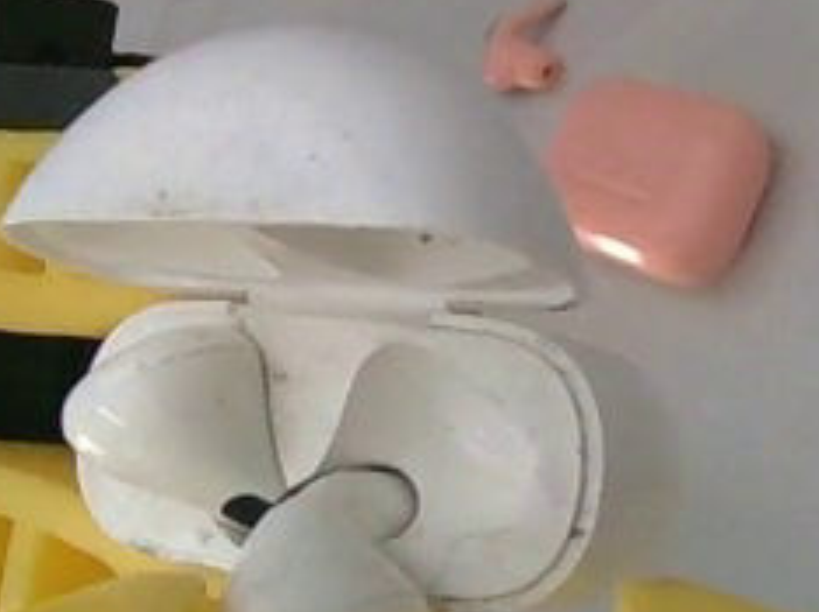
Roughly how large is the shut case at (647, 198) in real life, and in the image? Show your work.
Real span ≈ 4.4 cm
Edges: (620, 262), (693, 92)
Apparent span = √((693 - 620)² + (262 - 92)²) = 185 px
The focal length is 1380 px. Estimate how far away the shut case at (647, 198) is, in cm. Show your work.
Depth = focal length × real span / apparent span = 1380 × 4.4 / 185 = 32.8 cm
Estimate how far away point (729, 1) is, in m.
0.35
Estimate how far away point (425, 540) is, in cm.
9.4
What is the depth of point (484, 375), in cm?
9.5
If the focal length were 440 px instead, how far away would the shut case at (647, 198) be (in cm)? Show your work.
Depth = focal length × real span / apparent span = 440 × 4.4 / 185 = 10.5 cm
